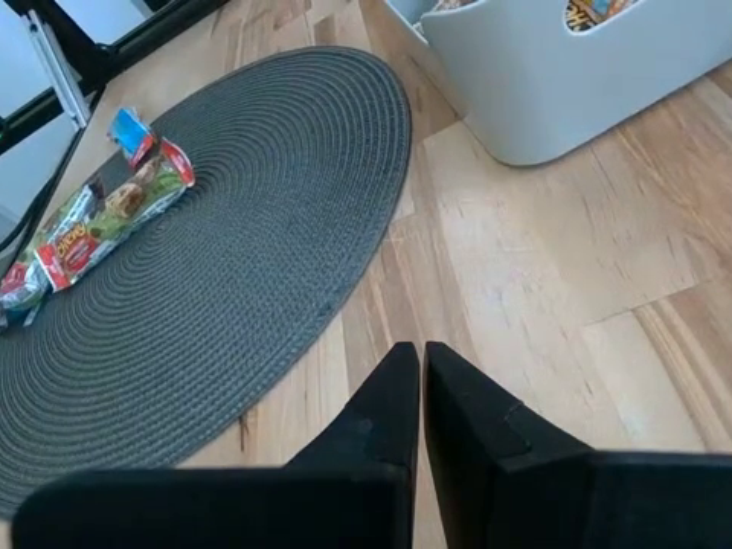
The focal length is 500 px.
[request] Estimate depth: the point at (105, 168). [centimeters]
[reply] 43.9
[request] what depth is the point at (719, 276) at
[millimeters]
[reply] 155
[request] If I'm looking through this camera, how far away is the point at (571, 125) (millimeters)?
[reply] 198
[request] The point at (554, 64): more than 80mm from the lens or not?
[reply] yes
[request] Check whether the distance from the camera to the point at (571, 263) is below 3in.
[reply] no
